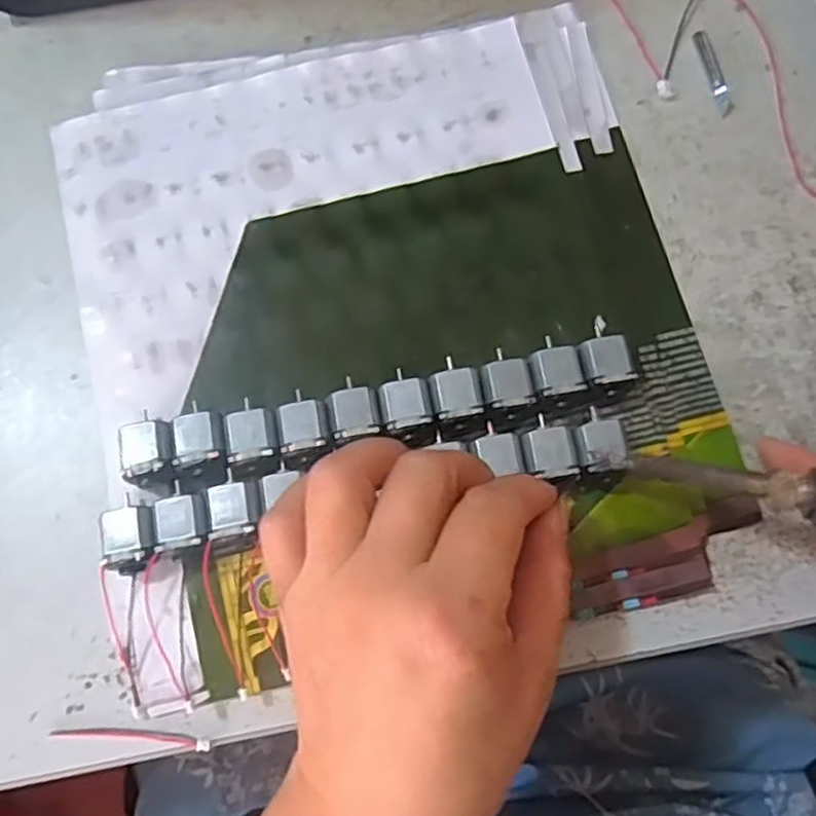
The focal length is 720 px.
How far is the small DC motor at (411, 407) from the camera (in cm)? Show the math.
Endpoints: (412, 377), (412, 447)
Actual size: about 2.6 cm
Apparent size = 447 - 377 = 70 px
Distance = focal length * actual size / apparent size = 720 * 2.6 / 70 = 26.7 cm
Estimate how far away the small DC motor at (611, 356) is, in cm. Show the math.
Endpoints: (597, 315), (619, 384)
Actual size: about 2.8 cm
Apparent size = sqrt((619 - 597)^2 + (384 - 315)^2) = 72 px
Distance = focal length * actual size / apparent size = 720 * 2.8 / 72 = 28.0 cm
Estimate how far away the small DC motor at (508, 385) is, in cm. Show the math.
Endpoints: (498, 349), (518, 429)
Actual size: about 3.2 cm
Apparent size = sqrt((518 - 498)^2 + (429 - 349)^2) = 82 px
Distance = focal length * actual size / apparent size = 720 * 3.2 / 82 = 28.1 cm
